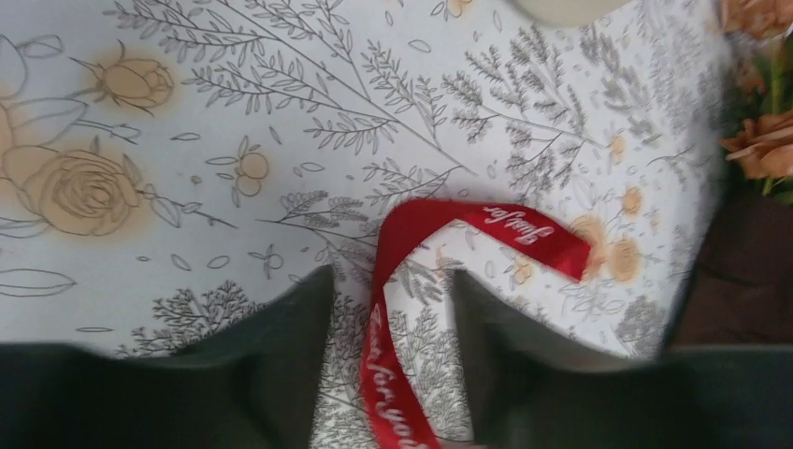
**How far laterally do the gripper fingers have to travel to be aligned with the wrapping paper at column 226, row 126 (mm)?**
60 mm to the left or so.

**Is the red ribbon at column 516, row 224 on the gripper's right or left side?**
Confirmed: right.

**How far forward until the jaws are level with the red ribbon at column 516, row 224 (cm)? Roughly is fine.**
Estimated 5 cm.

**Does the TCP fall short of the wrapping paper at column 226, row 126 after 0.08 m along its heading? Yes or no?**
No.

